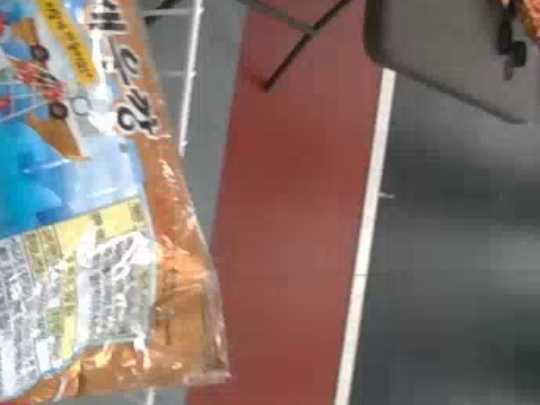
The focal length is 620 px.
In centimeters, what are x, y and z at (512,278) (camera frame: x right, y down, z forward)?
(149.2, 46.0, 402.8)

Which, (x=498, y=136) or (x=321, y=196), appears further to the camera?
(x=498, y=136)

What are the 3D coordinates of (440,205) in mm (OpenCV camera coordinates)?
(805, 10, 3051)

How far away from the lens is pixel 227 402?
200.1cm

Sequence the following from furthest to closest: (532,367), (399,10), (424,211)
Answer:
(532,367) > (424,211) > (399,10)

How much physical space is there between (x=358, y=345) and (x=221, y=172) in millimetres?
1153

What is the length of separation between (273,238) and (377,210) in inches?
26.85

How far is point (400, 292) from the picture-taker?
285.1cm

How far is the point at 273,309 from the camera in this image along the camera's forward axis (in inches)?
83.39

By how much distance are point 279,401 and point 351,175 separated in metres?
0.85

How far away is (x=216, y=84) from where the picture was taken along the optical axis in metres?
1.75

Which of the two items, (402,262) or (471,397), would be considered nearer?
(402,262)

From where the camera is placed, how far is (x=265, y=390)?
214.2 centimetres

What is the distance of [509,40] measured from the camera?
1313 millimetres

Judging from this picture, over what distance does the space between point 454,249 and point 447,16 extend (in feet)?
7.65

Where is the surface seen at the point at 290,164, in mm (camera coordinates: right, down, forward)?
(65, -128, 2074)

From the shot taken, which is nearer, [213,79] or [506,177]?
[213,79]

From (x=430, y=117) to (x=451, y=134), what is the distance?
248mm

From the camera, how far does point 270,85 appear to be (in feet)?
6.21

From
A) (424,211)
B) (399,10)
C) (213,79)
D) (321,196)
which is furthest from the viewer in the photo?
(424,211)

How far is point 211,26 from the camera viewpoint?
1696 millimetres

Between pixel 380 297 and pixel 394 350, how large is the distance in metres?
0.32

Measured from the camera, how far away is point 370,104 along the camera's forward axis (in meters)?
2.42
